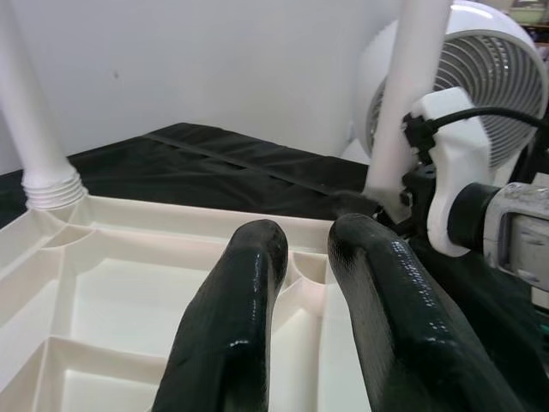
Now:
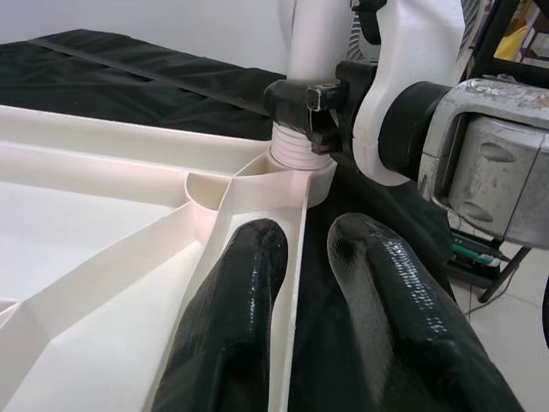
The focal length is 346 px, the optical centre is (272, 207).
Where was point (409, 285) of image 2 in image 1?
on the gripper
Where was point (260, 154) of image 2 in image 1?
hidden
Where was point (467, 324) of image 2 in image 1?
on the gripper
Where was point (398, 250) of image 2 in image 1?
on the gripper
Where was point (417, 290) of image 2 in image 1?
on the gripper
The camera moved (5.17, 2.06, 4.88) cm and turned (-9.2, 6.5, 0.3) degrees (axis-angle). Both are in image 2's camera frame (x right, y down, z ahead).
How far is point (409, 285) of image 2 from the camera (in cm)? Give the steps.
In image 1: it moves with the camera, so can't triangulate
Depth ≈ 6.4 cm
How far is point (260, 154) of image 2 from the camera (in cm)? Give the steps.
In image 1: hidden, so can't triangulate
Depth ≈ 27.3 cm
